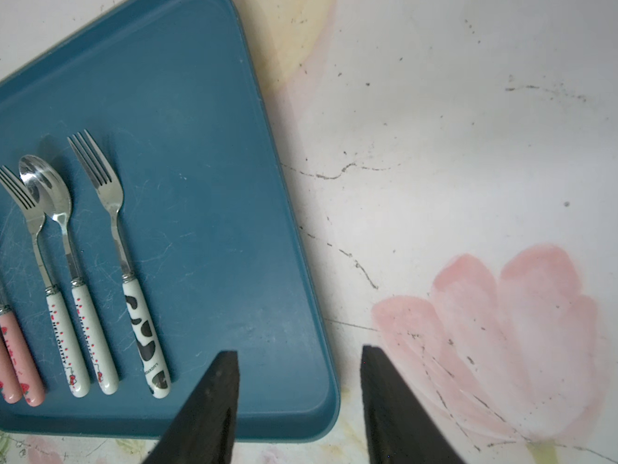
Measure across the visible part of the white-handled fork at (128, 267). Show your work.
True size ≈ 18.9 cm
Endpoints: (84, 130), (169, 392)
Size in pixels = √((169 − 84)² + (392 − 130)²) = 275 px
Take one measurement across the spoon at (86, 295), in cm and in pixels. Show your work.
True size ≈ 17.1 cm
Endpoints: (33, 155), (118, 378)
Size in pixels = √((118 − 33)² + (378 − 155)²) = 239 px
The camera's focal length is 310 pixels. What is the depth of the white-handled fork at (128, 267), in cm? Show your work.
Distance = focal length × true size ÷ size in pixels = 310 × 18.9 ÷ 275 = 21.3 cm
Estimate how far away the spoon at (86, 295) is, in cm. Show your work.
Distance = focal length × true size ÷ size in pixels = 310 × 17.1 ÷ 239 = 22.2 cm
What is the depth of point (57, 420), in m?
0.291
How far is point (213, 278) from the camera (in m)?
0.210
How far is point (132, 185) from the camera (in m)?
0.220
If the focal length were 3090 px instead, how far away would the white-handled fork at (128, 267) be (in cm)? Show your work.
Distance = focal length × true size ÷ size in pixels = 3090 × 18.9 ÷ 275 = 212.4 cm
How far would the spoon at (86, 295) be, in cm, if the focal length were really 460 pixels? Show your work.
Distance = focal length × true size ÷ size in pixels = 460 × 17.1 ÷ 239 = 32.9 cm
